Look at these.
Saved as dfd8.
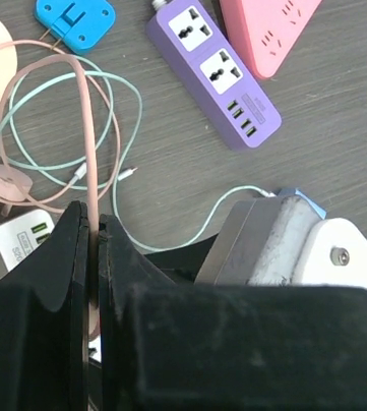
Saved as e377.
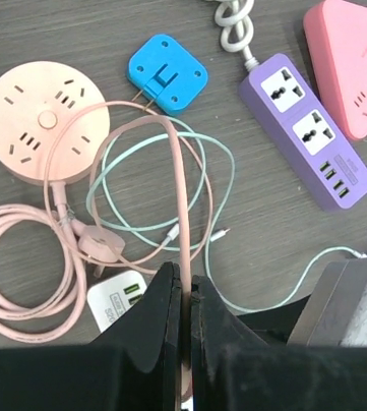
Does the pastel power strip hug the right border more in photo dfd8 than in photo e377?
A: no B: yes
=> A: no
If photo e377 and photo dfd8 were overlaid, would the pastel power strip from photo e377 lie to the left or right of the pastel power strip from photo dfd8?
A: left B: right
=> B: right
